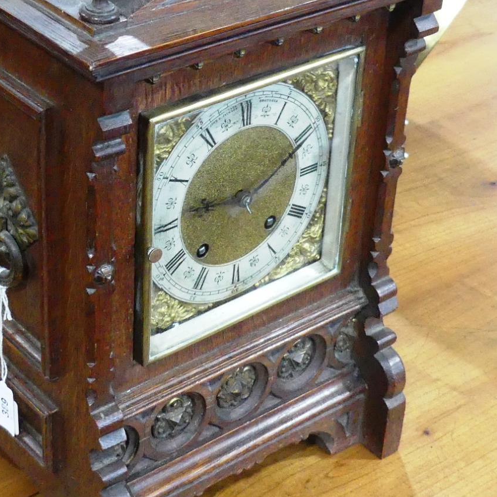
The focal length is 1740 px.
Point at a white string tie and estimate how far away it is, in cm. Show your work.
Position in the image: (1, 319)
Edges: (1, 268), (3, 383)
Apparent size = sqrt((3 - 1)**2 + (383 - 268)**2) = 115 px
Physical size ~ 6.1 cm
Depth = focal length * physical size / apparent size = 1740 * 6.1 / 115 = 92.3 cm
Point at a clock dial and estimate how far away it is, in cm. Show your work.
Position in the image: (244, 200)
Edges: (143, 359), (355, 49)
Apparent size = sqrt((355 - 143)**2 + (359 - 49)**2) = 376 px
Physical size ~ 19.4 cm
Depth = focal length * physical size / apparent size = 1740 * 19.4 / 376 = 89.8 cm
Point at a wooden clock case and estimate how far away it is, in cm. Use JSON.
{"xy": [89, 149], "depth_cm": 82.2}
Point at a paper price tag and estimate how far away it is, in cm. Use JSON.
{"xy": [4, 406], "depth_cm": 94.6}
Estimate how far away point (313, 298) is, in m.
0.97
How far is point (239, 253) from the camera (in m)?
0.92
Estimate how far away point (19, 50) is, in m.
0.85
